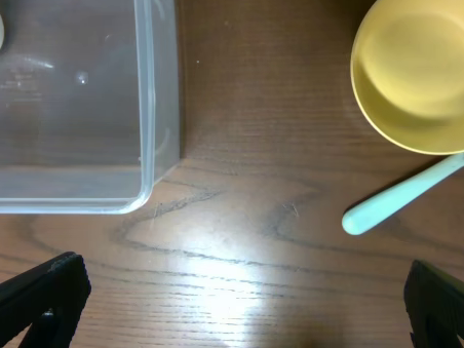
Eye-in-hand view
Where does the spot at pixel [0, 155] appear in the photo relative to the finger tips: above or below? above
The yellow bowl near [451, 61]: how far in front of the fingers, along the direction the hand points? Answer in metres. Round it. 0.19 metres
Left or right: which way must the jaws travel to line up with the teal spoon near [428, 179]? right
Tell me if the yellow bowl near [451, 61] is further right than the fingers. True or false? true
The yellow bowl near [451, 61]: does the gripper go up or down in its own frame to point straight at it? up
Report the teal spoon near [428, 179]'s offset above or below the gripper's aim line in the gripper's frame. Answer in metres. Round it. down: 0.05 metres
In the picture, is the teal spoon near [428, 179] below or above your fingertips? above
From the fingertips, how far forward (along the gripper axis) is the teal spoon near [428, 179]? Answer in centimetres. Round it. 16 centimetres
